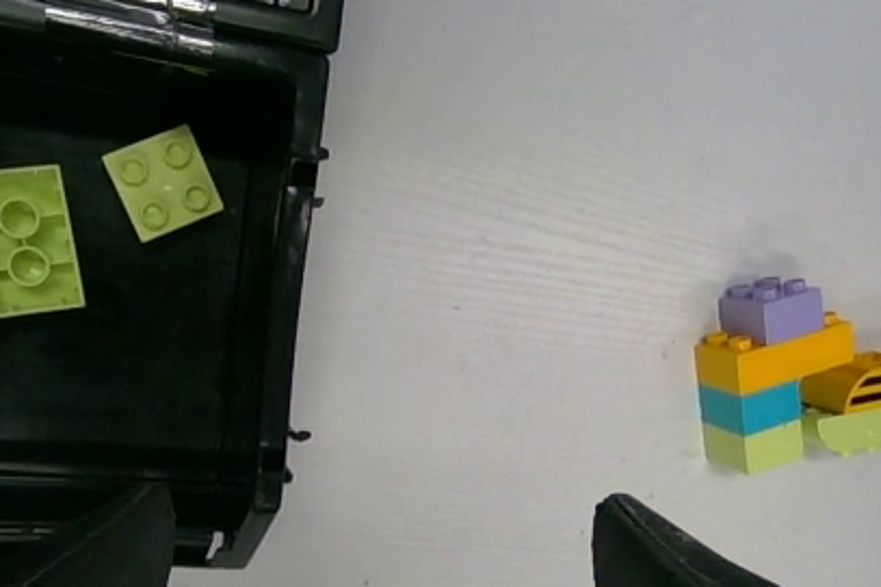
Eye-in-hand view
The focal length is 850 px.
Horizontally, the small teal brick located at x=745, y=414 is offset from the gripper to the right.
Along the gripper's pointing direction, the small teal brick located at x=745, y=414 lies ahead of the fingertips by 15.6 centimetres.
